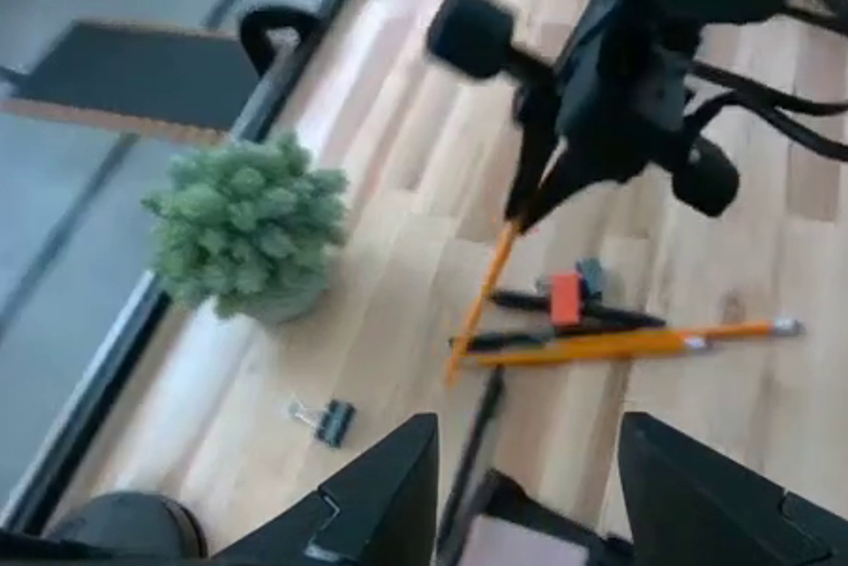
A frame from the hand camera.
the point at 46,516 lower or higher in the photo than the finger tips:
Lower.
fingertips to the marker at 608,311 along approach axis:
35 centimeters.
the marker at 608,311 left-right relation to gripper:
Right.
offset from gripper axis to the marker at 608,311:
Right 8 centimeters and down 8 centimeters.
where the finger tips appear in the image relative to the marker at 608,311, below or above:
Below.
